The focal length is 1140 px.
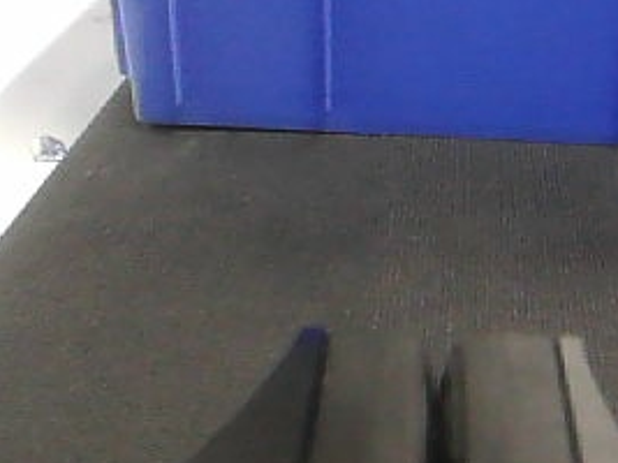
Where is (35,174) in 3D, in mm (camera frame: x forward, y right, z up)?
(485, -112, 24)

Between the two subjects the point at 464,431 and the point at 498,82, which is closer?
the point at 464,431

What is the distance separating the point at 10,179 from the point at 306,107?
5.02 inches

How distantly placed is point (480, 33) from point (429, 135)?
0.054 meters

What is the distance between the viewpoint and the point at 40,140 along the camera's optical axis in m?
0.512

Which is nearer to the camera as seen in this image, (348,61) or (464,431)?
(464,431)

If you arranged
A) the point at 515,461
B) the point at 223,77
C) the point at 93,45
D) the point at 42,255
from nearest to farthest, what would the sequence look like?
1. the point at 515,461
2. the point at 42,255
3. the point at 223,77
4. the point at 93,45

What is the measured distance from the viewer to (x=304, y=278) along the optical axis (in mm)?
404

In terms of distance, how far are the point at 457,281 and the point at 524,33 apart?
13.4 cm

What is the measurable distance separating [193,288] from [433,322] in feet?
0.277

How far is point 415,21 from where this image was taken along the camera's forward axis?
1.581ft

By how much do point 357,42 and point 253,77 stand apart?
49 millimetres

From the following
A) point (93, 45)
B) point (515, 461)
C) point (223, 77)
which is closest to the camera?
point (515, 461)

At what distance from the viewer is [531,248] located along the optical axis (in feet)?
1.384

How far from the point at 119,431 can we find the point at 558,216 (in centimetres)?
19.8

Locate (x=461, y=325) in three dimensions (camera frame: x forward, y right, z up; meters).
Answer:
(0.378, 0.051, -0.031)

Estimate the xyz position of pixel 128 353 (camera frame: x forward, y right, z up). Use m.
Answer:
(0.366, -0.056, -0.038)

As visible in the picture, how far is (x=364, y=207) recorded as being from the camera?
17.84 inches

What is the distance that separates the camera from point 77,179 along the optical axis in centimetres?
47.7

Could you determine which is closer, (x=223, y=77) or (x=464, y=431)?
(x=464, y=431)

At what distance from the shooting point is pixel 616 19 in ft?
1.546

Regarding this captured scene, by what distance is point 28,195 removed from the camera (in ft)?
1.535

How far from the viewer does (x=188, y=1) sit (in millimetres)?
489
